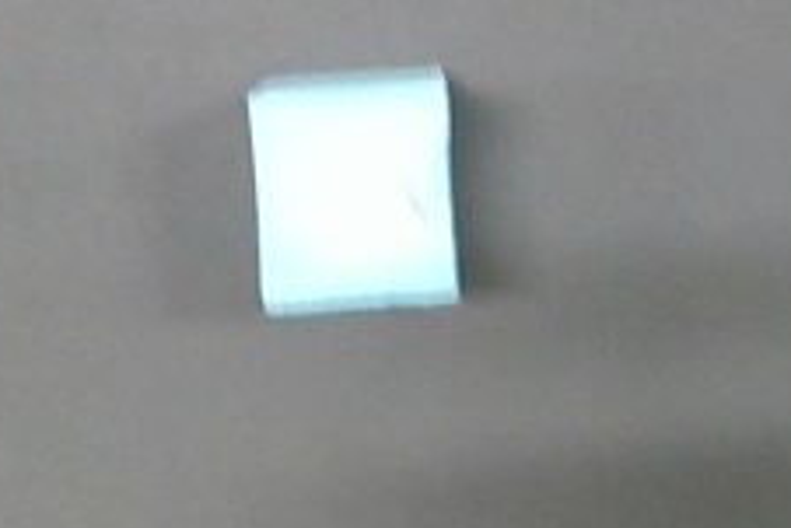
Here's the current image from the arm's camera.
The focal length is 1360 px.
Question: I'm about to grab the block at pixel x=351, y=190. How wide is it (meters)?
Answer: 0.060m

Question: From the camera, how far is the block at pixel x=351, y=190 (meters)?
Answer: 0.410m

